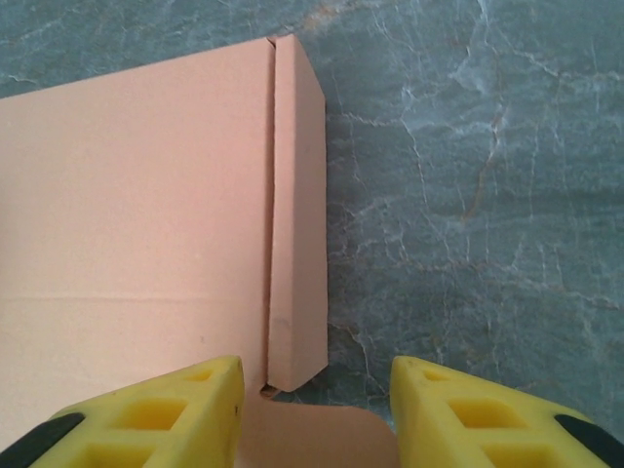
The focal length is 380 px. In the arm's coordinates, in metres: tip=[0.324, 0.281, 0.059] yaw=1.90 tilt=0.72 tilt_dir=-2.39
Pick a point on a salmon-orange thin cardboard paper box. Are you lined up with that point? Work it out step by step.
Salmon-orange thin cardboard paper box: at (163, 184)
Going straight down, the gripper lands at: (357, 353)
Gap right in the picture ≈ -0.050 m
Gap up in the picture ≈ 0.054 m
Picture right, in the arm's axes = (cos(yaw), sin(yaw)) = (cos(1.90), sin(1.90)) = (-0.323, 0.946)
Picture up, in the arm's axes = (-sin(yaw), cos(yaw)) = (-0.946, -0.323)
Move = gap right * picture right + gap up * picture up = -0.050 * (-0.323, 0.946) + 0.054 * (-0.946, -0.323) = (-0.035, -0.065) m
Goal = tip + move = (0.324, 0.281) + (-0.035, -0.065) = (0.289, 0.216) m
Length of the move = sqrt((-0.035)^2 + (-0.065)^2) = 0.074 m
Lined up (within 0.02 m)? 0.074 >= 0.02, so no
